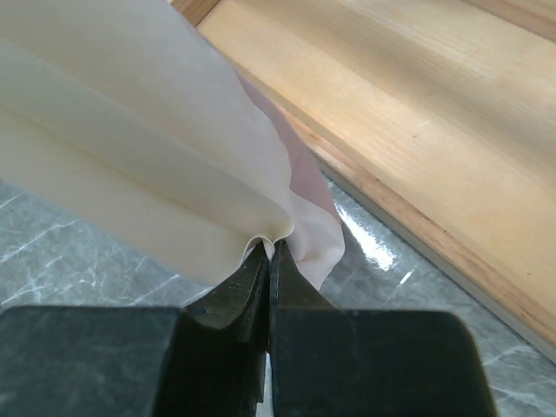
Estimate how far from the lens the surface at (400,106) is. roughly 33.3 centimetres
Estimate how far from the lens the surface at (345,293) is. roughly 30.6 centimetres
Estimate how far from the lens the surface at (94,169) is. roughly 12.8 centimetres
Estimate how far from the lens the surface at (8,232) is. roughly 45.7 centimetres
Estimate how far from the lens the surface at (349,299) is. roughly 30.3 centimetres
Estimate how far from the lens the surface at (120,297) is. roughly 37.6 centimetres
